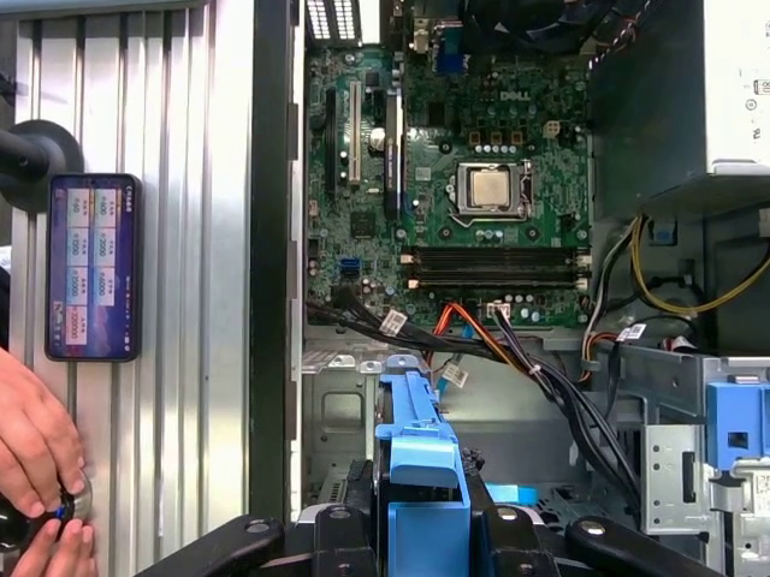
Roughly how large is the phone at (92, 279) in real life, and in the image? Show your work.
Physical size ≈ 16.6 cm
Endpoints: (92, 173), (92, 361)
Apparent size = 361 - 173 = 188 px
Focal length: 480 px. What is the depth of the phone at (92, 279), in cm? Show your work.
Distance = focal length · physical size / apparent size = 480 · 16.6 / 188 = 42.4 cm
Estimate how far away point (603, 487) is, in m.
0.39
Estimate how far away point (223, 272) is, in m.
0.43
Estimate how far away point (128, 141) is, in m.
0.43
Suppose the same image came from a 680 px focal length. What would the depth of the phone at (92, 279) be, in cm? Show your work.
Distance = focal length · physical size / apparent size = 680 · 16.6 / 188 = 60.0 cm
